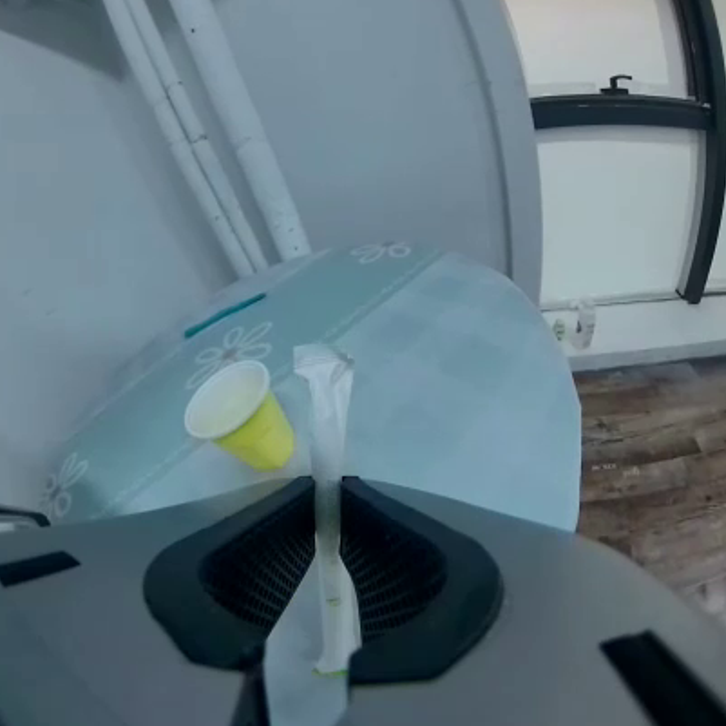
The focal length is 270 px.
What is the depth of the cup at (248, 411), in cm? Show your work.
Real span ≈ 6.6 cm
Edges: (228, 452), (268, 373)
Span in the image = √((268 − 228)² + (452 − 373)²) = 89 px
Depth = focal length × real span / span in the image = 270 × 6.6 / 89 = 20.0 cm
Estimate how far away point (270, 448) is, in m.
0.204
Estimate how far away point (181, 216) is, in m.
0.870
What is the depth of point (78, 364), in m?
0.587
